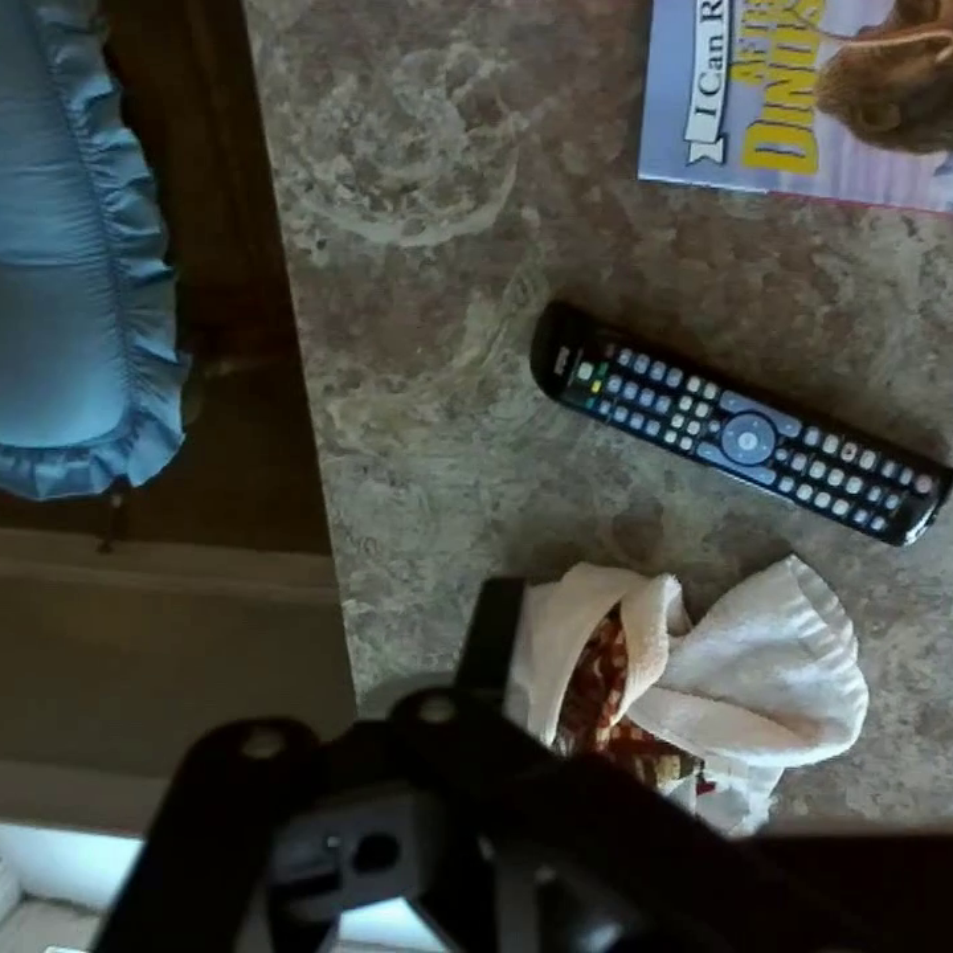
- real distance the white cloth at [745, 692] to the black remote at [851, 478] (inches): 6
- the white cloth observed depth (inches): 21
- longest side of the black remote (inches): 8
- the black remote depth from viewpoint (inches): 18
